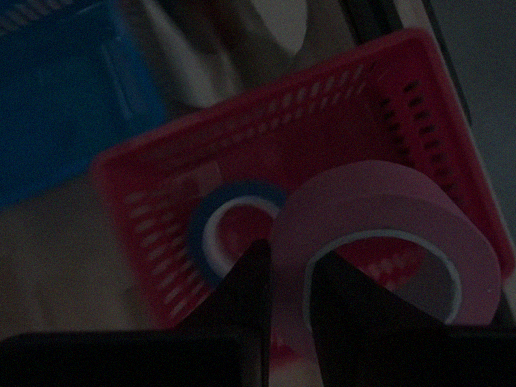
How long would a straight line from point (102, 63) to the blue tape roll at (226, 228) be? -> approximately 11.9 cm
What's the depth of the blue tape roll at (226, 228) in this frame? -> approximately 19.6 cm
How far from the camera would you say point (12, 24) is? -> approximately 19.1 cm
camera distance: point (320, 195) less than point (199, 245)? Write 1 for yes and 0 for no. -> 1
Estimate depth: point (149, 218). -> approximately 16.9 cm
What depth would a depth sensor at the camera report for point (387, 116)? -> approximately 18.5 cm
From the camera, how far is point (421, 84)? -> approximately 14.5 cm
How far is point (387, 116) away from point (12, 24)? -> approximately 21.3 cm
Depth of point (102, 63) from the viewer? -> approximately 19.8 cm
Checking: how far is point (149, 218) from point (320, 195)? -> approximately 10.3 cm
